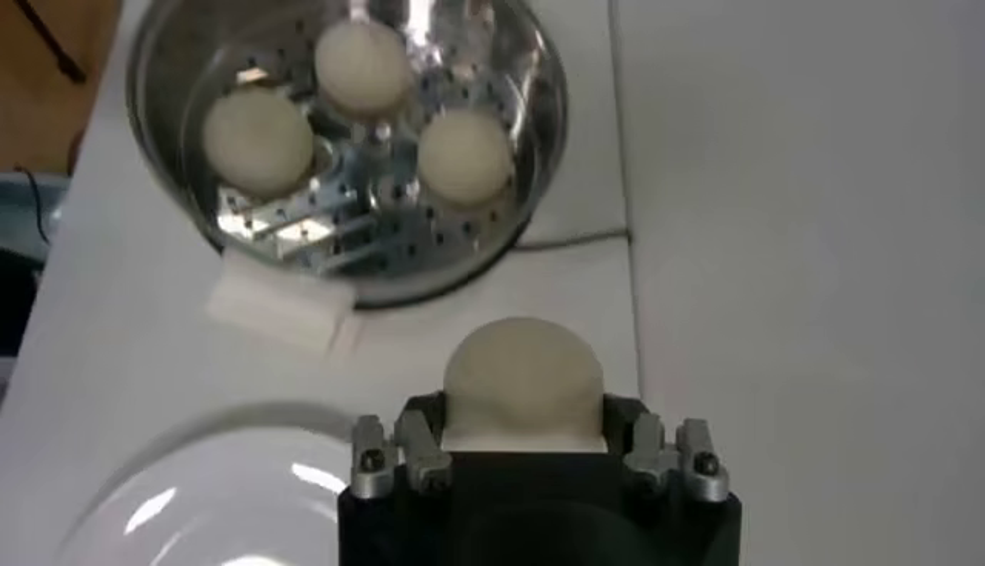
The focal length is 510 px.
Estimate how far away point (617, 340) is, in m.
0.556
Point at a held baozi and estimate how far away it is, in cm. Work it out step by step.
Position in the image: (522, 379)
Opposite edges: (447, 375), (601, 380)
Span in the image = √((601 − 447)² + (380 − 375)²) = 154 px
Actual span ≈ 7.0 cm
Distance from the camera = focal length × actual span ÷ span in the image = 510 × 7.0 ÷ 154 = 23.2 cm
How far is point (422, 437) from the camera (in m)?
0.170
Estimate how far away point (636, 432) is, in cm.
17.9
